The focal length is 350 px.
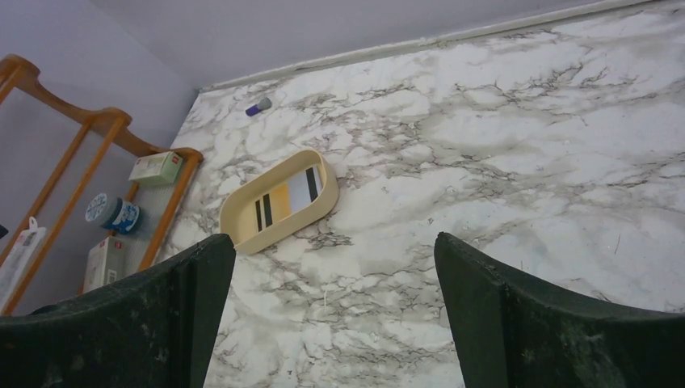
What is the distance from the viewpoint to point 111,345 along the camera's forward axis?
0.238 feet

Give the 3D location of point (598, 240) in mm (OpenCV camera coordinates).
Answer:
(237, 41, 323)

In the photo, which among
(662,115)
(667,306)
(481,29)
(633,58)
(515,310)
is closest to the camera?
(515,310)

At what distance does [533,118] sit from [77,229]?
813 millimetres

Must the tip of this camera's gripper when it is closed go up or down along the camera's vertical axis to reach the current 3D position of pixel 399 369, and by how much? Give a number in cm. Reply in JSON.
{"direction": "down", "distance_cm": 15.8}

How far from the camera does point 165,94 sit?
859 millimetres

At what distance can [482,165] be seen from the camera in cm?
41.4

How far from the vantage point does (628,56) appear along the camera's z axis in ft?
1.28

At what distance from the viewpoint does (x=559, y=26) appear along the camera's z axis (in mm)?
452

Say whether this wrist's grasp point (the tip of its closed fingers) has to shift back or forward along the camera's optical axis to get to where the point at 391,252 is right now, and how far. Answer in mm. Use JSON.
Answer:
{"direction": "forward", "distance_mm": 271}

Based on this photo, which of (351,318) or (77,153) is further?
(77,153)

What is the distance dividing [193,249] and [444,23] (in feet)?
1.80

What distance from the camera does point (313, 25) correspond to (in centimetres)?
61.9

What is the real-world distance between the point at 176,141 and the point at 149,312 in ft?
2.70

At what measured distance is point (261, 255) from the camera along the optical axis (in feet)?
1.70

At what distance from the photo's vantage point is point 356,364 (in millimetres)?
380

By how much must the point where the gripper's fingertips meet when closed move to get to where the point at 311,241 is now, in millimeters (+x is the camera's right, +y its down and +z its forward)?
(-41, 44, 337)

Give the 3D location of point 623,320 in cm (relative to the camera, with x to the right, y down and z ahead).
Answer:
(3.9, 1.7, 4.9)

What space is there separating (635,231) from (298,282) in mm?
368

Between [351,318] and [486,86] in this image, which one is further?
[486,86]

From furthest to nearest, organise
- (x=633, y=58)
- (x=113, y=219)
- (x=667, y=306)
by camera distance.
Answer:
(x=113, y=219) > (x=633, y=58) > (x=667, y=306)

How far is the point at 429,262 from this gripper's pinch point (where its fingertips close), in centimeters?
26.8

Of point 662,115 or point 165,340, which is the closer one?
point 165,340

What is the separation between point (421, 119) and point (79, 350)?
47.5 centimetres

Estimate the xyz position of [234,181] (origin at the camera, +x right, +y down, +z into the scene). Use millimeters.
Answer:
(-199, -26, 633)

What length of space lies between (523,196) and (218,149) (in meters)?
0.57

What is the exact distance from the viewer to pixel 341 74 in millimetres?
626
